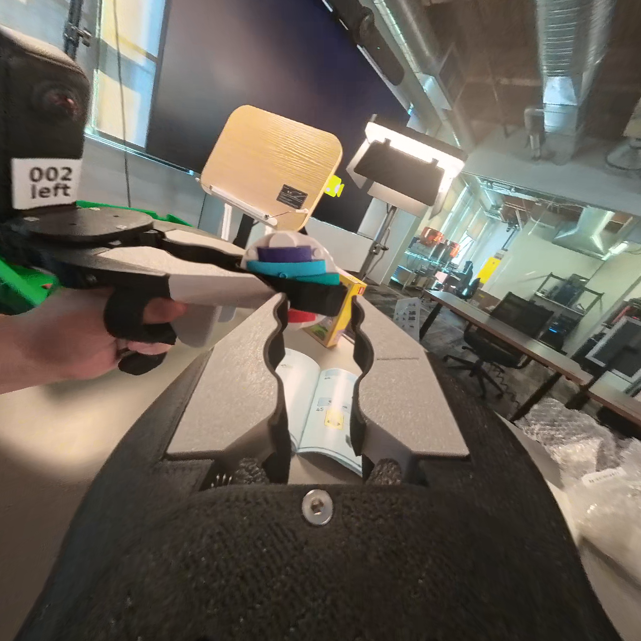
the grey table at <69, 433> range from camera ... 223 mm
closer to camera (the wooden book stand at <270, 166> vs the open instruction booklet at <322, 409>) ... The open instruction booklet
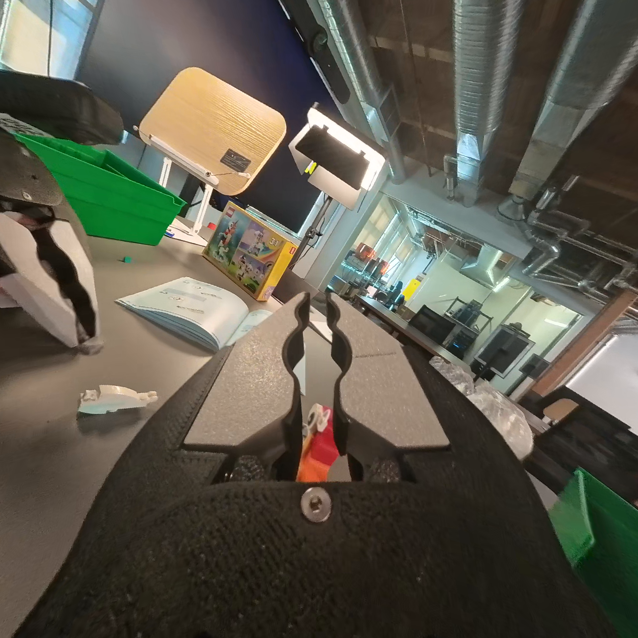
pixel <53, 16> range from camera ... 1784 mm
closer to camera (pixel <134, 163> vs the yellow lego box at <252, 255>) ... The yellow lego box at <252, 255>
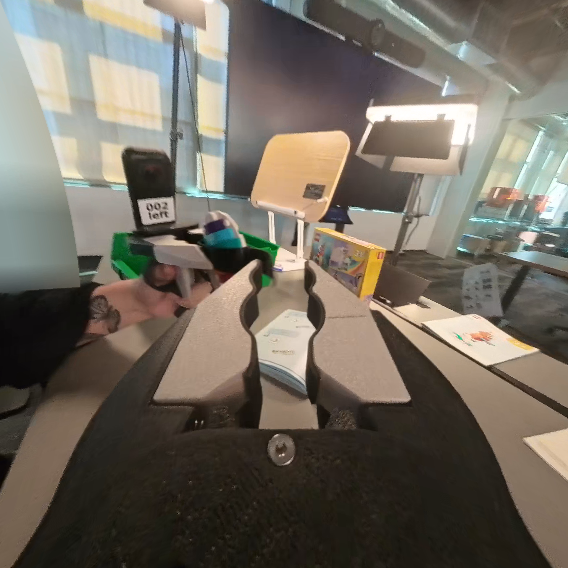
the assembly at <219, 233> range from camera ... 175 mm
closer to camera (the yellow lego box at <347, 270> vs the instruction booklet at <285, 347>) ... The instruction booklet
